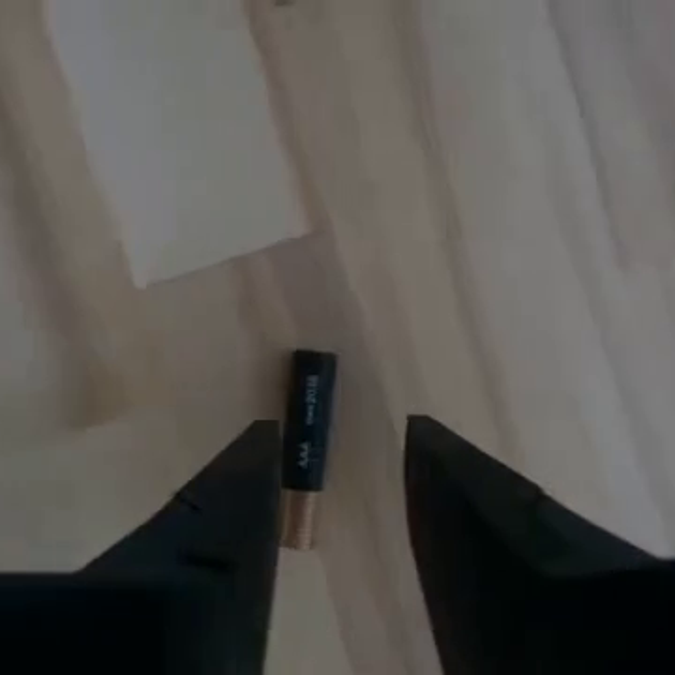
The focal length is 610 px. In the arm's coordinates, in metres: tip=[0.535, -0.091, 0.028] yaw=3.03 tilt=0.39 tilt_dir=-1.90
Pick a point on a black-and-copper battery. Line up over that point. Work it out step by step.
Black-and-copper battery: pixel (314, 364)
Where the gripper would land: (310, 426)
Error right in the picture ≈ 0.001 m
Error up in the picture ≈ 0.014 m
Picture right, in the arm's axes = (cos(yaw), sin(yaw)) = (cos(3.03), sin(3.03)) = (-0.994, 0.111)
Picture up, in the arm's axes = (-sin(yaw), cos(yaw)) = (-0.111, -0.994)
Move = error right · picture right + error up · picture up = 0.001 · (-0.994, 0.111) + 0.014 · (-0.111, -0.994) = (-0.003, -0.014) m
New position = tip + move = (0.535, -0.091) + (-0.003, -0.014) = (0.532, -0.105) m
Length of the move = √((-0.003)² + (-0.014)²) = 0.014 m
Lined up to begin with (within 0.02 m)? 0.014 < 0.02, so yes
